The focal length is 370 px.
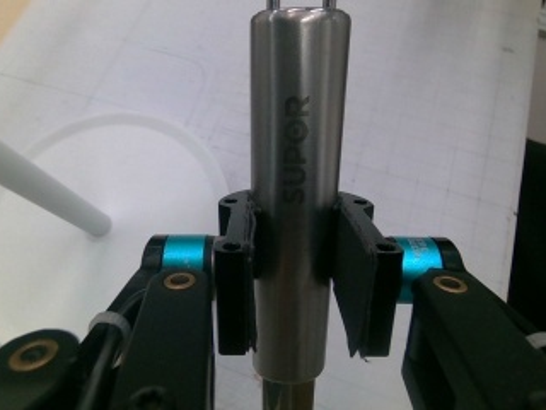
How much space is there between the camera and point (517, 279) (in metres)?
0.393

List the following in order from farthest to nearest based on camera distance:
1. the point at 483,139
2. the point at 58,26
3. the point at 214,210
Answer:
1. the point at 58,26
2. the point at 483,139
3. the point at 214,210

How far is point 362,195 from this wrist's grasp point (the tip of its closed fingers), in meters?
0.193

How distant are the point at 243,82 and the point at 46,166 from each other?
18.4 centimetres

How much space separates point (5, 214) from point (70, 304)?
0.318 ft

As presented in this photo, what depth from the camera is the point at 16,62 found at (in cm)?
35.5

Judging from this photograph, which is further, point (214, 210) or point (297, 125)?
point (214, 210)

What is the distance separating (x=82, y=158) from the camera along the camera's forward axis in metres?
0.302

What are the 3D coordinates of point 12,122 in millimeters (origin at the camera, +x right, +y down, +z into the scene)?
(-240, -77, 329)

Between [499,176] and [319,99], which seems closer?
[319,99]

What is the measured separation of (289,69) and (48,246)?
26.7 centimetres

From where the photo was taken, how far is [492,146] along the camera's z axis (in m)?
0.308

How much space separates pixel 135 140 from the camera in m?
0.307

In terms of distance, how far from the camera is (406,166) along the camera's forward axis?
0.303m

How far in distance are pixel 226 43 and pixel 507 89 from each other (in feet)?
0.840

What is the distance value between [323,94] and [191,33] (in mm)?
327

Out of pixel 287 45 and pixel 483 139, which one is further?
pixel 483 139

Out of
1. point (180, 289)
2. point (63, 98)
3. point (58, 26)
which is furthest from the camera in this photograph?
point (58, 26)

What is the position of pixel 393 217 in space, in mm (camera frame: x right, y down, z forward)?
(92, 10, 288)

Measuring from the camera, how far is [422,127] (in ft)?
1.038

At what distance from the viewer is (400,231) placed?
0.929 feet

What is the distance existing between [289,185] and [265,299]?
29 millimetres

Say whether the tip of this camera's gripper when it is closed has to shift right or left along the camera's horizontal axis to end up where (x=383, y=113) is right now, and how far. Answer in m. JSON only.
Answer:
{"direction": "right", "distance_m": 0.090}

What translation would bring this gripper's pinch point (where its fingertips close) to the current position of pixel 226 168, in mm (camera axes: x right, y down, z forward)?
(-44, -38, 193)

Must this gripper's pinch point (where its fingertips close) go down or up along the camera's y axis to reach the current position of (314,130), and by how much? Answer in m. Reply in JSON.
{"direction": "up", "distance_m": 0.024}

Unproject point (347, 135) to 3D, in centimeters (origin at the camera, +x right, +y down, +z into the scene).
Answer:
(6.2, -5.8, 31.5)

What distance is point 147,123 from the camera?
0.313 meters
